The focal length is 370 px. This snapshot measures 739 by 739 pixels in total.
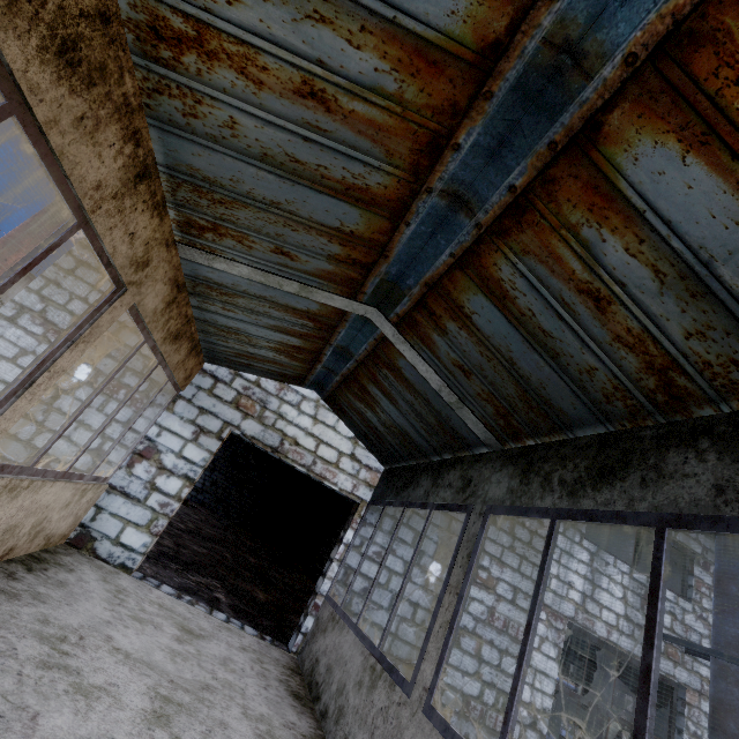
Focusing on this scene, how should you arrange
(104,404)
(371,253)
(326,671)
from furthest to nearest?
(104,404) → (326,671) → (371,253)

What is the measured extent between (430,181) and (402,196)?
0.66 feet

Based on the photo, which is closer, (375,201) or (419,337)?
(375,201)

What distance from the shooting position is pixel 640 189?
1.61 metres

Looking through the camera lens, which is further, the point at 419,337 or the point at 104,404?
the point at 104,404

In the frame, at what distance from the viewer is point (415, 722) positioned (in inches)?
103

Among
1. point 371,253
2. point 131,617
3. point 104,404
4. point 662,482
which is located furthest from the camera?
point 104,404

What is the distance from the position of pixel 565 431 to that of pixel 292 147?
8.85ft

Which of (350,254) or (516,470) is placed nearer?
(350,254)

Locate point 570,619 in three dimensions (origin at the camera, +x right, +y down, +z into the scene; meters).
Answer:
(3.63, 4.50, 6.66)

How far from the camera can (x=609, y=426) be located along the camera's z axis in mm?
2516

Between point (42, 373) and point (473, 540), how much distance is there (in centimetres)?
347

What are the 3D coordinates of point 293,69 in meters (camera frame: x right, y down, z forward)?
(-0.35, -1.39, 1.71)

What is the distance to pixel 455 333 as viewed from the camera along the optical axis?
9.82 feet

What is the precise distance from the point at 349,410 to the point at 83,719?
4118mm

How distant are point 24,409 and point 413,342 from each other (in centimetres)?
298

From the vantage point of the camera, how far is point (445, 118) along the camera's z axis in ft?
5.92

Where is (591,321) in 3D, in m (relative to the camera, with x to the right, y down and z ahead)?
(1.28, -0.28, 2.13)

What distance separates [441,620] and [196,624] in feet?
10.6

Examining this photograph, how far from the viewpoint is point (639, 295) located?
1.87 m

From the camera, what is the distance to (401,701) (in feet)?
9.36

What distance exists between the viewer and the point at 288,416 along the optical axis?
6.11 m

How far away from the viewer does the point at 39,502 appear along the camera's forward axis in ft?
11.5
